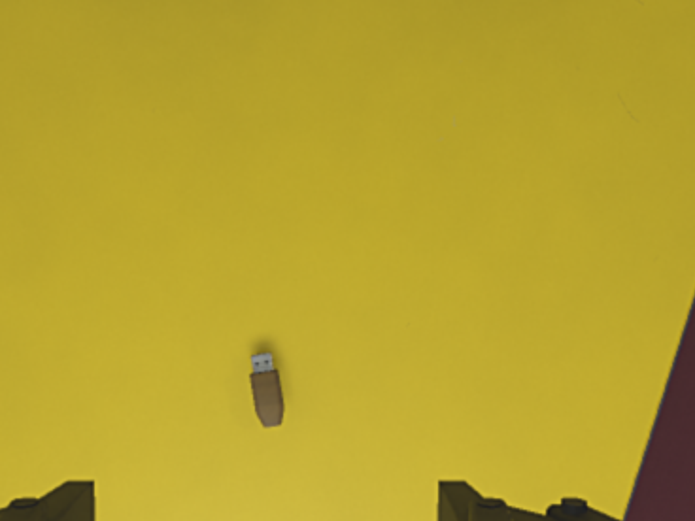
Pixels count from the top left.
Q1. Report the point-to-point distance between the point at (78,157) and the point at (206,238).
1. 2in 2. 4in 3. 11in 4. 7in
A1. 1

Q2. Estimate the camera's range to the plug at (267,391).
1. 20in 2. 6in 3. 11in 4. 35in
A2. 3

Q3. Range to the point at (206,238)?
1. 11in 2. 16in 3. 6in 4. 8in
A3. 1

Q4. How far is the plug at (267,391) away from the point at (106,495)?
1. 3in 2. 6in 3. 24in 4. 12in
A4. 1

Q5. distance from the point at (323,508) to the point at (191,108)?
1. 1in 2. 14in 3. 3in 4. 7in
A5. 4

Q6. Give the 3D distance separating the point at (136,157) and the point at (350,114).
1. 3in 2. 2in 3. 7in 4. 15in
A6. 1

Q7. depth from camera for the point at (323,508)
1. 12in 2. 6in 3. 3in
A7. 1

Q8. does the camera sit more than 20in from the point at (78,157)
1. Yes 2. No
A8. 2

